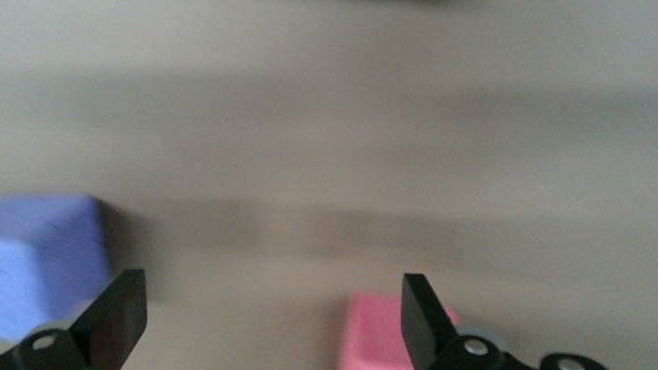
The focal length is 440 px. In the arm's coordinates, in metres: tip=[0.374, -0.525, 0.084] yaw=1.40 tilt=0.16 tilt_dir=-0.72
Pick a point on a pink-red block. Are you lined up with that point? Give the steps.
Pink-red block: pixel (390, 341)
Where the gripper would land: (297, 201)
Offset right in the picture: about 0.051 m
Offset up in the picture: about -0.062 m
Picture right, in the arm's axes = (cos(yaw), sin(yaw)) = (cos(1.40), sin(1.40)) = (0.170, 0.985)
Picture up, in the arm's axes = (-sin(yaw), cos(yaw)) = (-0.985, 0.170)
Move = offset right * picture right + offset up * picture up = 0.051 * (0.170, 0.985) + (-0.062) * (-0.985, 0.170) = (0.070, 0.040) m
New position = tip + move = (0.374, -0.525) + (0.070, 0.040) = (0.444, -0.485) m
Distance to move = sqrt(0.070^2 + 0.040^2) = 0.081 m
Lined up (within 0.02 m)? 0.081 >= 0.02, so no
